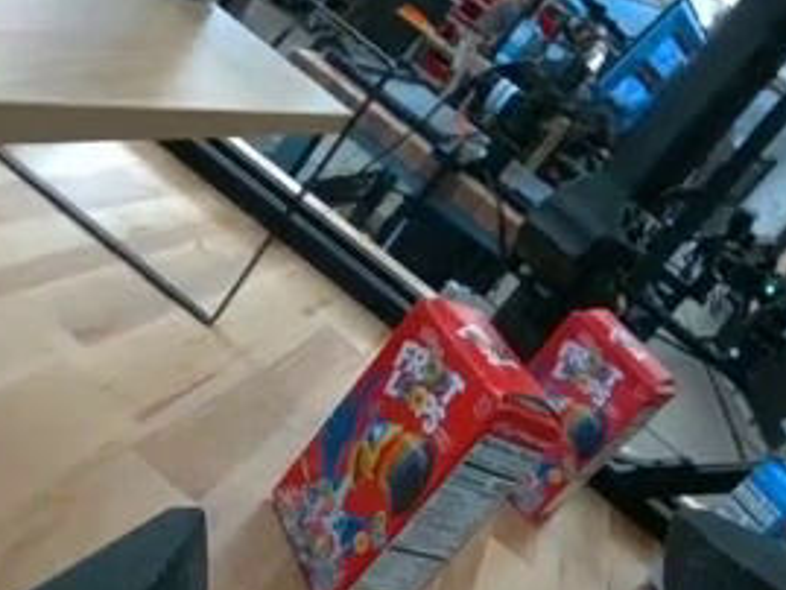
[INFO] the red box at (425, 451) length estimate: 12.9 centimeters
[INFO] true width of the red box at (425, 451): 8.0 centimeters
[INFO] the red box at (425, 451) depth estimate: 37.6 centimeters
